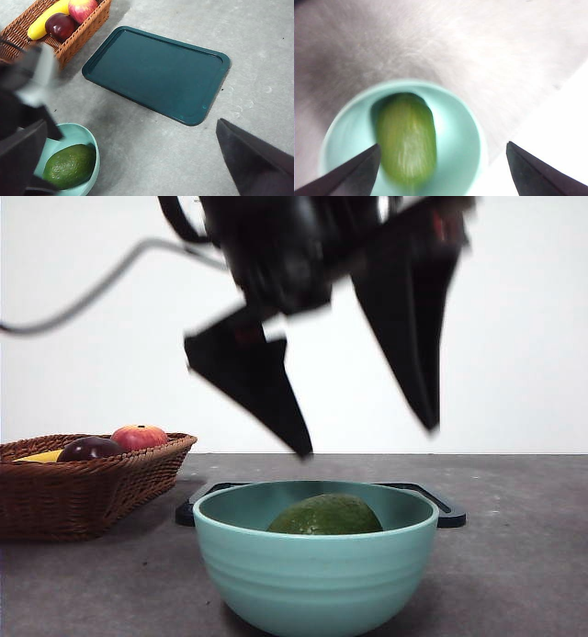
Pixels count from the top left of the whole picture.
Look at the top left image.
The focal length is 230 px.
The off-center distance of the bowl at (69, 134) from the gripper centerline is 10.1 cm left.
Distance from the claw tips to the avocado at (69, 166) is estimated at 25.1 cm.
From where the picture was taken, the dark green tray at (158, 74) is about 45.8 cm away.
